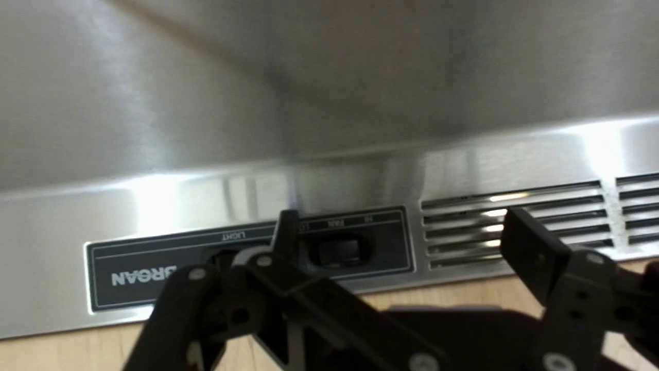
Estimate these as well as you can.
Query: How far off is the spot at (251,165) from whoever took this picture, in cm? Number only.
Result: 16.9
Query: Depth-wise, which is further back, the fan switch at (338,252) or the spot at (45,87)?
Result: fan switch at (338,252)
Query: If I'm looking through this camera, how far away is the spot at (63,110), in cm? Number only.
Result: 12.4
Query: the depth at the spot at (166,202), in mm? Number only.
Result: 170
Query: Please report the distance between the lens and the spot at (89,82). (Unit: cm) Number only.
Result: 11.4
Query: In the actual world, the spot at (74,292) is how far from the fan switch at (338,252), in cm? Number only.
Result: 11.9
